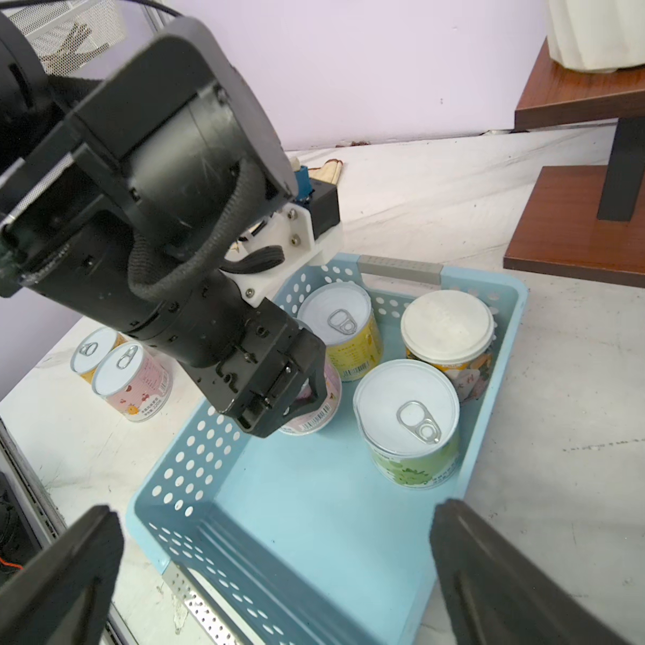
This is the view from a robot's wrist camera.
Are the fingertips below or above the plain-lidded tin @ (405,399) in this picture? below
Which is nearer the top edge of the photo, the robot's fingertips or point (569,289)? point (569,289)
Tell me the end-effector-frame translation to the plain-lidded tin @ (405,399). right by 0.099 m, down by 0.088 m and forward by 0.157 m
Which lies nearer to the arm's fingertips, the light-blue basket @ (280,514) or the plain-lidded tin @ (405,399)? plain-lidded tin
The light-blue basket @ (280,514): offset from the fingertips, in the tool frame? right by 0.005 m, down by 0.200 m and forward by 0.150 m
